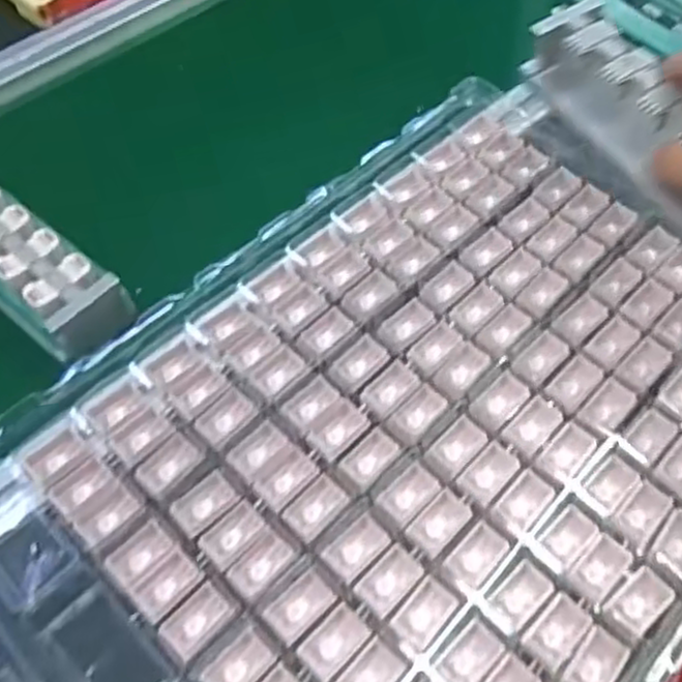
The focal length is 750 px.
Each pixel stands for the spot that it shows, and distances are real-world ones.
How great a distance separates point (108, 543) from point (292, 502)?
10.1cm

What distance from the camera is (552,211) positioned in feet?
1.77

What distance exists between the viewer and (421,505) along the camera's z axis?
0.43 metres

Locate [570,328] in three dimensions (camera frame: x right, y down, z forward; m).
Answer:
(0.151, -0.008, 0.489)

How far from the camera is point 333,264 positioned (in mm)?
518

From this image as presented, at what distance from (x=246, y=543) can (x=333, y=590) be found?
5.6 cm

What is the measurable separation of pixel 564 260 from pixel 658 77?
0.13 metres

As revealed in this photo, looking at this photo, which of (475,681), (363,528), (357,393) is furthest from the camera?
(357,393)

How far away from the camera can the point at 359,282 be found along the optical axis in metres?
0.51

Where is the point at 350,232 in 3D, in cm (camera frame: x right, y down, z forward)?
(0.7, -7.6, 52.1)

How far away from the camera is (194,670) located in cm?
38.2

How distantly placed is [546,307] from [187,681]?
1.008 ft

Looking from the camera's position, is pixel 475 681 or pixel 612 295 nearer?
pixel 475 681

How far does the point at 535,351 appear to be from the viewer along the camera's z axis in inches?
18.99

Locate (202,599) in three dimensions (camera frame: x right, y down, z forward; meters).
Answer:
(-0.073, 0.136, 0.405)

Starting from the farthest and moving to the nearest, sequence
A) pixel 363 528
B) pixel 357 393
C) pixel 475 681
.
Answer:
pixel 357 393 > pixel 363 528 > pixel 475 681

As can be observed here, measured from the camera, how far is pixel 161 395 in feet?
1.53

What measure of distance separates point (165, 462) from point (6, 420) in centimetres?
9.2

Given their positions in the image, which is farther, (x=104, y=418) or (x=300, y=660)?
(x=104, y=418)

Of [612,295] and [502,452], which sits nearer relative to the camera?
[502,452]

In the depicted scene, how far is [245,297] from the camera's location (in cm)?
49.2

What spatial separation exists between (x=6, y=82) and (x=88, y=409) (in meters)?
0.37

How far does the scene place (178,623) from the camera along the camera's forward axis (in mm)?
398
